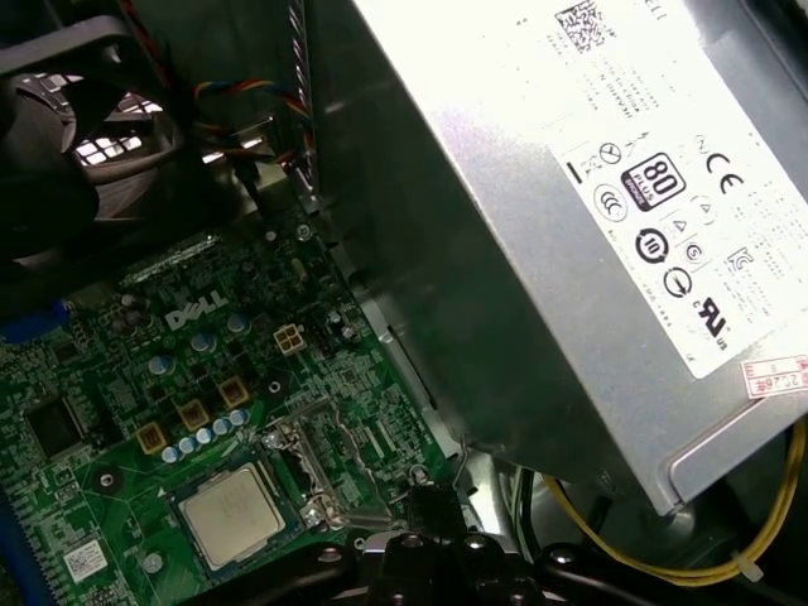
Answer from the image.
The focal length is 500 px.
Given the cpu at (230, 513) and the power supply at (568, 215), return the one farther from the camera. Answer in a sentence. Of the cpu at (230, 513) and the power supply at (568, 215), the one sitting further away is the cpu.
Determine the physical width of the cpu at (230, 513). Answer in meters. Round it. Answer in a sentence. The true width of the cpu at (230, 513) is 0.03 m.
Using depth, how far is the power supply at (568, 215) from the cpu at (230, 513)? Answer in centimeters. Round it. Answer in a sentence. The Euclidean distance from the power supply at (568, 215) to the cpu at (230, 513) measures 18 cm.
